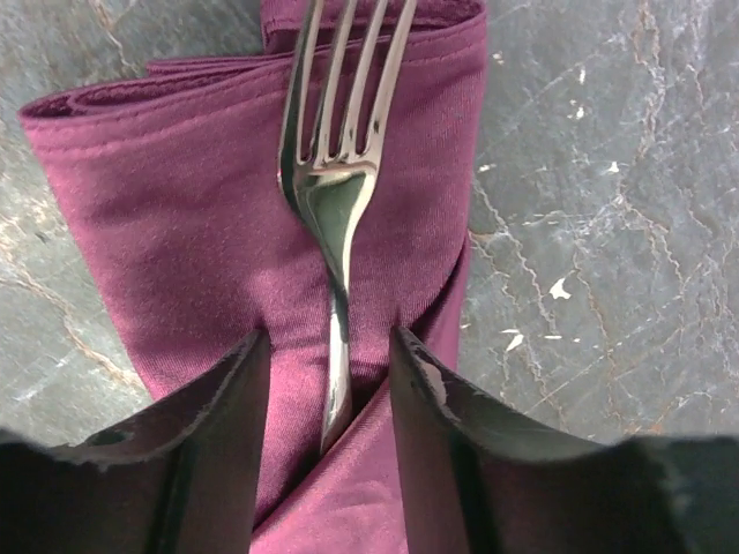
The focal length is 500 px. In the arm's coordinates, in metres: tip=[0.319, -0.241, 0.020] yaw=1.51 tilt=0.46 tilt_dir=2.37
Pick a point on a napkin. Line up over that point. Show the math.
Napkin: at (156, 144)
Where the gripper would land: (325, 340)
Gap right in the image ≈ -0.037 m
Gap up in the image ≈ 0.063 m
Image right, in the arm's axes = (cos(yaw), sin(yaw)) = (cos(1.51), sin(1.51)) = (0.061, 0.998)
Image up, in the arm's axes = (-sin(yaw), cos(yaw)) = (-0.998, 0.061)
Move = gap right · image right + gap up · image up = -0.037 · (0.061, 0.998) + 0.063 · (-0.998, 0.061) = (-0.065, -0.033) m
Goal = tip + move = (0.319, -0.241) + (-0.065, -0.033) = (0.254, -0.274) m
Length of the move = √((-0.065)² + (-0.033)²) = 0.073 m
Lined up before the move (within 0.02 m)? 0.073 ≥ 0.02, so no
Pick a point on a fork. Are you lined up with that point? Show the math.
Fork: at (326, 178)
Where the gripper would land: (325, 340)
Gap right in the image ≈ -0.001 m
Gap up in the image ≈ 0.052 m
Image right, in the arm's axes = (cos(yaw), sin(yaw)) = (cos(1.51), sin(1.51)) = (0.061, 0.998)
Image up, in the arm's axes = (-sin(yaw), cos(yaw)) = (-0.998, 0.061)
Move = gap right · image right + gap up · image up = -0.001 · (0.061, 0.998) + 0.052 · (-0.998, 0.061) = (-0.052, 0.002) m
Goal = tip + move = (0.319, -0.241) + (-0.052, 0.002) = (0.267, -0.239) m
Length of the move = √((-0.052)² + 0.002²) = 0.052 m
Lined up (within 0.02 m)? 0.052 ≥ 0.02, so no
